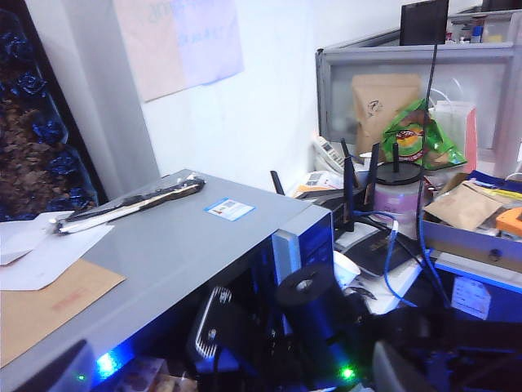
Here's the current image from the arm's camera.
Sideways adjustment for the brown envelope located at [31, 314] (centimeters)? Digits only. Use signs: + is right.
-22.7
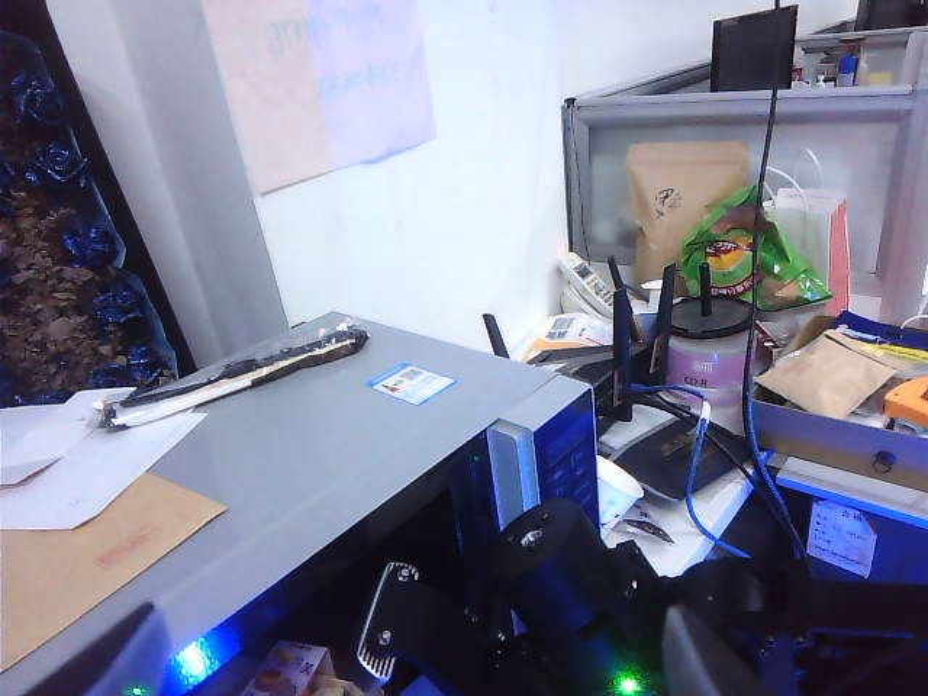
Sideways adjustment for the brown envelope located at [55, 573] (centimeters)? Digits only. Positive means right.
-22.8
